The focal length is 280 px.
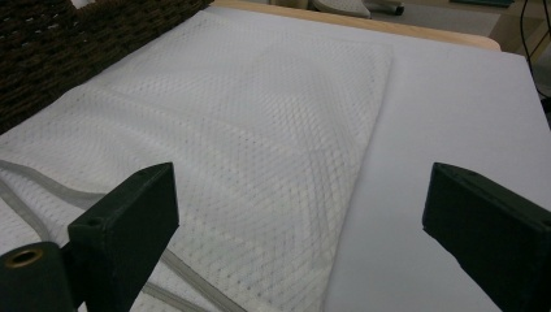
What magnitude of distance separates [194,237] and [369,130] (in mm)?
160

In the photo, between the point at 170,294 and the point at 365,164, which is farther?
the point at 365,164

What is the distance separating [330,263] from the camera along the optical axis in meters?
0.162

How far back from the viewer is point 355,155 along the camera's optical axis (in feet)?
0.710

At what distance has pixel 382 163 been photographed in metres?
0.213

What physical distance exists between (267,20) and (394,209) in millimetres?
318

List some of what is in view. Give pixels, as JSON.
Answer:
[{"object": "white mesh bag", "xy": [247, 130]}]

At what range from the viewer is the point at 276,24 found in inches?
15.05

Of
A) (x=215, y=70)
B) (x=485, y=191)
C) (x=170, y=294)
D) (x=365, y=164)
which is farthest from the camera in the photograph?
(x=215, y=70)

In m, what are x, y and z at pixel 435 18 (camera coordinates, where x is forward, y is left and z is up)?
(1.756, -1.008, 0.858)

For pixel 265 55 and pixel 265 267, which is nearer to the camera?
pixel 265 267

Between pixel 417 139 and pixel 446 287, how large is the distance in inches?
4.61

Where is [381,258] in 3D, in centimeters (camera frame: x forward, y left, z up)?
(16.5, -6.2, -6.0)

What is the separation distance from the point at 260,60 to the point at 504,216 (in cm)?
28.6

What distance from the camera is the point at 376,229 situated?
177 mm

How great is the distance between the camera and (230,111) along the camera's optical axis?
25.6cm

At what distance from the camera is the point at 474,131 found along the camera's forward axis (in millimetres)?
235

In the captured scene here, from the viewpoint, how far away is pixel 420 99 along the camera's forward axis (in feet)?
0.872
